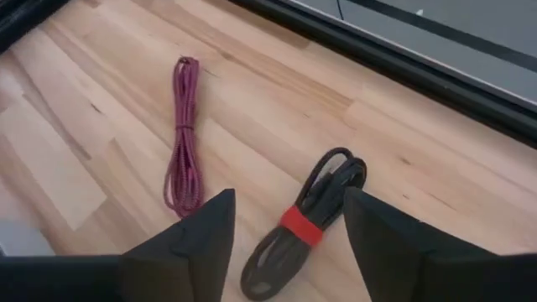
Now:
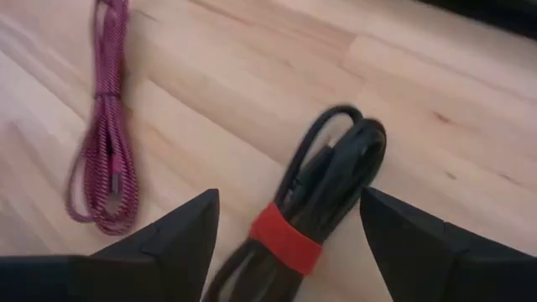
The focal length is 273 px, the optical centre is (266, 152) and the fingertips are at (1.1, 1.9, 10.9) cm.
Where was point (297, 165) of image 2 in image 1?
[310, 184]
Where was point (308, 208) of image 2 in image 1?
[316, 210]
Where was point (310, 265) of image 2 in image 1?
[315, 243]
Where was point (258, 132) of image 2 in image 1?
[285, 161]
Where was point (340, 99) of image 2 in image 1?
[339, 143]
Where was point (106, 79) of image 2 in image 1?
[184, 116]
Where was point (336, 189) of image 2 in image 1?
[333, 199]
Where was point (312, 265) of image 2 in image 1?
[317, 243]
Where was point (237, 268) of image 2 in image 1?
[269, 245]
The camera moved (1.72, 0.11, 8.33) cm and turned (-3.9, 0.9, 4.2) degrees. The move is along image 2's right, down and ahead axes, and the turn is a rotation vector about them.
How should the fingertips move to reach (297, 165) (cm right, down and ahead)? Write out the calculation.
In image 1: (310, 184)
Lens distortion: small
With the camera's turn undone = (310, 184) rotated by (3.9, -0.9, -4.2) degrees = (307, 162)
Disparity in x = 307 - 297 = 10 px
Pixels from centre = 307 - 266 = 41 px
Depth = (focal length * move right - pixels from centre * move ahead) / disparity = (273 * 1.72 - 41 * 8.33) / 10 = (469.56 - 341.53) / 10 = 128.03 / 10 = 12.8 cm
Right of the camera = (x - centre x) * depth / focal length = (297 - 266) * 12.8 / 273 = 1.5 cm
Down from the camera = (y - centre y) * depth / focal length = (165 - 152) * 12.8 / 273 = 0.6 cm
From the fingertips = (right, down, depth) - fingertips = (1.5, 0.6, 12.8) - (1.1, 1.9, 10.9) = (0.4, -1.3, 1.9) cm
Would the fingertips close on that exact spot? no
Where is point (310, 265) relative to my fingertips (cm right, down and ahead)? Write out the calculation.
In image 1: (315, 243)
Lens distortion: small
With the camera's turn undone = (315, 243) rotated by (3.9, -0.9, -4.2) degrees = (315, 219)
Disparity in y = 219 - 265 = -46 px
Pixels from centre = 219 - 152 = 67 px
Depth = (focal length * move down - pixels from centre * move ahead) / disparity = (273 * 0.11 - 67 * 8.33) / (-46) = (30.03 - 558.11) / (-46) = -528.08 / (-46) = 11.5 cm
Right of the camera = (x - centre x) * depth / focal length = (310 - 266) * 11.5 / 273 = 1.9 cm
Down from the camera = (y - centre y) * depth / focal length = (265 - 152) * 11.5 / 273 = 4.8 cm
From the fingertips = (right, down, depth) - fingertips = (1.9, 4.8, 11.5) - (1.1, 1.9, 10.9) = (0.8, 2.9, 0.6) cm
Would the fingertips close on that exact spot? no
